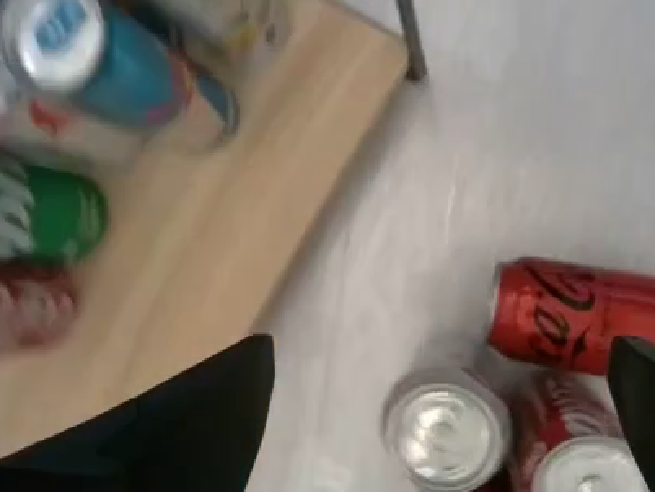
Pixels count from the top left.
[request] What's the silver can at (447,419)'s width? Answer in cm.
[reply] 6.1 cm
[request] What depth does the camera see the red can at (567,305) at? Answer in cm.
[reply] 29.7 cm
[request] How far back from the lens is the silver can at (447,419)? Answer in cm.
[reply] 25.1 cm
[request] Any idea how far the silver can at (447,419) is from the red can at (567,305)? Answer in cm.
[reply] 10.1 cm
